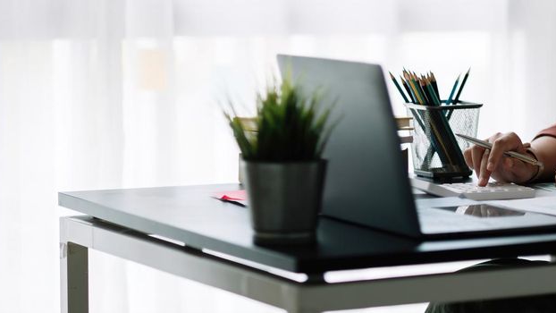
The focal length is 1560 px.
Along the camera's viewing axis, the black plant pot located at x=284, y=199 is 1.71 metres out.
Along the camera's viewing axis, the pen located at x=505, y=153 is 2.29 metres out.
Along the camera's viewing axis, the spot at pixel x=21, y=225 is 3.14 metres out.
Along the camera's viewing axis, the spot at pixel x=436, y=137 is 2.27 metres out.
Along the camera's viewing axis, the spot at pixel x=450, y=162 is 2.28 metres out.
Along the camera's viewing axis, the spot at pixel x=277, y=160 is 1.70 metres out.
